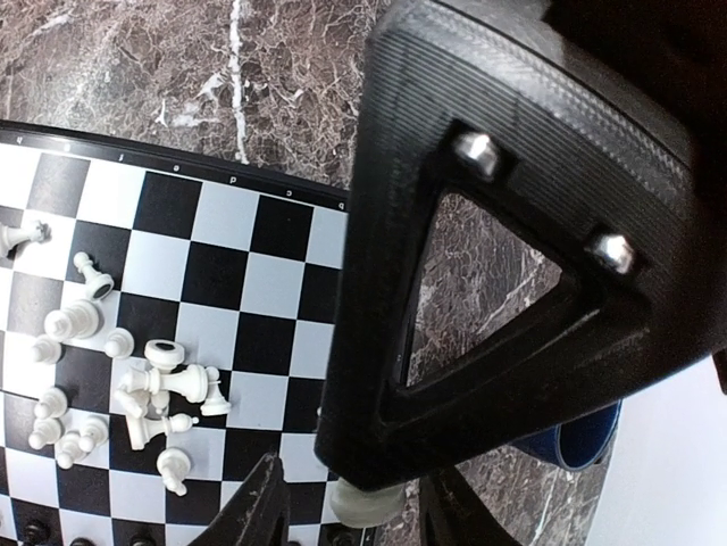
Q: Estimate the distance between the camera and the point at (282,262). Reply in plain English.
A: It's roughly 20.7 centimetres from the lens.
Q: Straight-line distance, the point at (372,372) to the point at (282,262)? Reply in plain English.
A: approx 15.0 centimetres
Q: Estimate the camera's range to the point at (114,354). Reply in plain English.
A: Maybe 16.2 centimetres.
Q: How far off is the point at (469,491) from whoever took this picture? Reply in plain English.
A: Depth: 7.2 centimetres.
